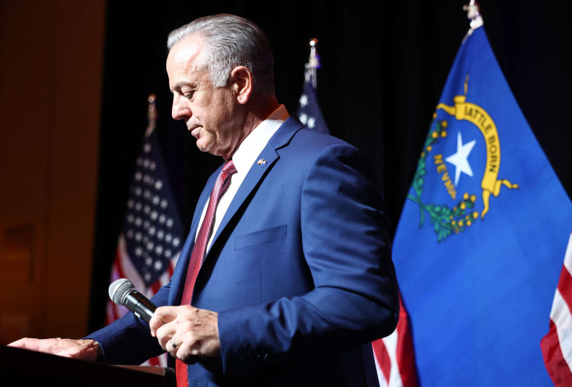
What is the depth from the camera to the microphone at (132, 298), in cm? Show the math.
Edge pixels: (110, 285), (154, 312)
Actual size parallel to the image plane ≈ 10.5 cm
Apparent size = √((154 − 110)² + (312 − 285)²) = 52 px
Focal length ≈ 540 px
Depth = focal length × actual size ÷ apparent size = 540 × 10.5 ÷ 52 = 109.0 cm
